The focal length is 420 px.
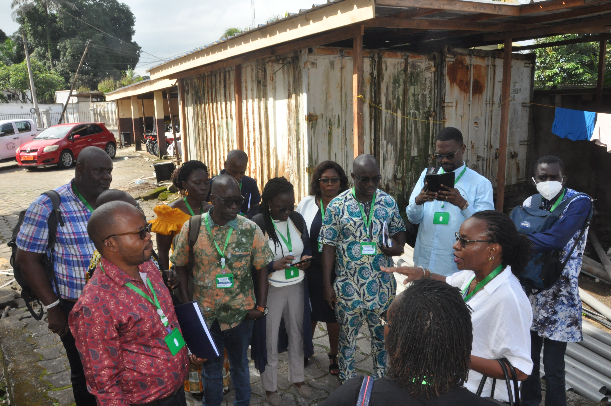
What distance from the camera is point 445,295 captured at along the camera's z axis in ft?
4.92

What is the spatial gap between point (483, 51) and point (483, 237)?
653 centimetres

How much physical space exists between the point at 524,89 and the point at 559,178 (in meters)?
6.16

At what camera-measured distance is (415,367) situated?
54.4 inches

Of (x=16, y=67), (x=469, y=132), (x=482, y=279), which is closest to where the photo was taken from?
(x=482, y=279)

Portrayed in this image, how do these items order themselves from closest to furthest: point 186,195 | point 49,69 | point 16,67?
1. point 186,195
2. point 16,67
3. point 49,69

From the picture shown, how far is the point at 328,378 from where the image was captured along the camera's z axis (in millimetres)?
3609

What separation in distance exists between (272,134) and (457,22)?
326 cm

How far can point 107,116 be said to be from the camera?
2742 centimetres

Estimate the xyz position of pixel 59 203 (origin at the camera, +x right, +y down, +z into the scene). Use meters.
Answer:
(-1.57, 0.00, 2.67)

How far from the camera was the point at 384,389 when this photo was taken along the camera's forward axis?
1.38m

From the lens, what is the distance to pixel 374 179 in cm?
304

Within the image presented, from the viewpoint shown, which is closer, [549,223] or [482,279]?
[482,279]

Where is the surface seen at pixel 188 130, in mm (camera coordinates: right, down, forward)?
(-3242, -2007, 11516)

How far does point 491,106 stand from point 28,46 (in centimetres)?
4903

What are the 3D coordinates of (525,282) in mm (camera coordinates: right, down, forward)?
(1440, 516, 2727)

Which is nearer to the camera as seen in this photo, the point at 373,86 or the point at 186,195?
the point at 186,195

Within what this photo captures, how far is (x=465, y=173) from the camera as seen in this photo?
3221mm

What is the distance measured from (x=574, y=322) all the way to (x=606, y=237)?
620 centimetres

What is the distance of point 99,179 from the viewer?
2.82 m

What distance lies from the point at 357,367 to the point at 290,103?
4.10 meters

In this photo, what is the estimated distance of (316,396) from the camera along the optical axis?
3377 mm

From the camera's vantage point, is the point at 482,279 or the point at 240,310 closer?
the point at 482,279
